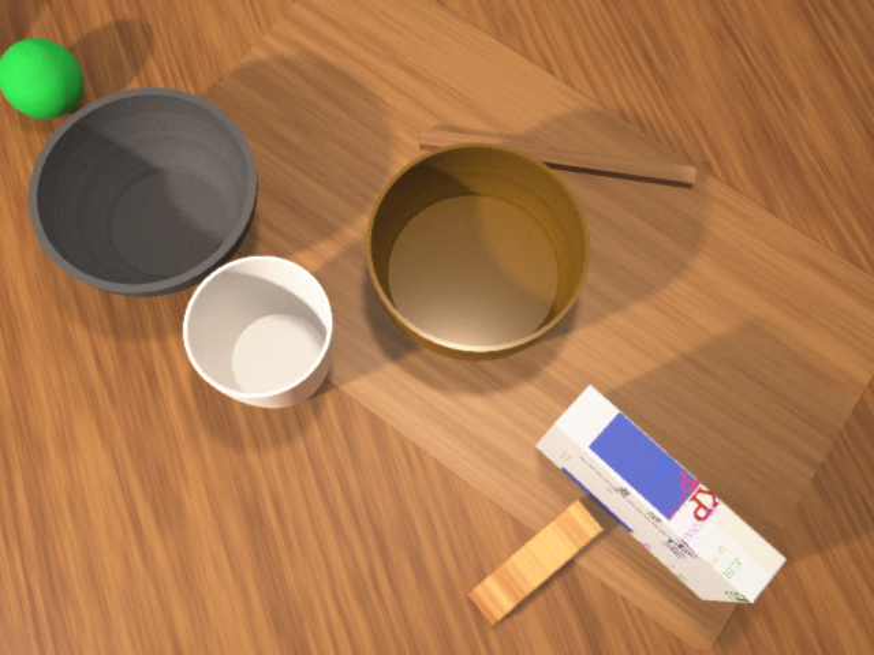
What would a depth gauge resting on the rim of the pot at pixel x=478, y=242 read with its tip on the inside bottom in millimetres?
39
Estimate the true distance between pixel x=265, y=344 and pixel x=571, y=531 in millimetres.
170
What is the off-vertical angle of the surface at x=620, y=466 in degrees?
90
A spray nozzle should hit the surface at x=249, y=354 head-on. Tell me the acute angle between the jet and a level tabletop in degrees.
90
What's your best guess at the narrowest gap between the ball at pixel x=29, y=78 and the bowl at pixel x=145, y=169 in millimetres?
35
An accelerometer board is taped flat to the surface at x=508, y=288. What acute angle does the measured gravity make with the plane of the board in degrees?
90
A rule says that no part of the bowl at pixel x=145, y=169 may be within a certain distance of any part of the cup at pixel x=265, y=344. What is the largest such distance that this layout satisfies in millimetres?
8
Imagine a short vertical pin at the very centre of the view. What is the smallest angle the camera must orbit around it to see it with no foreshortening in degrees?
73
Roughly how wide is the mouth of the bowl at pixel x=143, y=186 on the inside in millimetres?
95
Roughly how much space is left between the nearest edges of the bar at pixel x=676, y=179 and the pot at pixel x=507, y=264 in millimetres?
23
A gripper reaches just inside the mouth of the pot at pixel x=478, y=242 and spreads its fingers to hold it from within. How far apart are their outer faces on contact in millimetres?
97
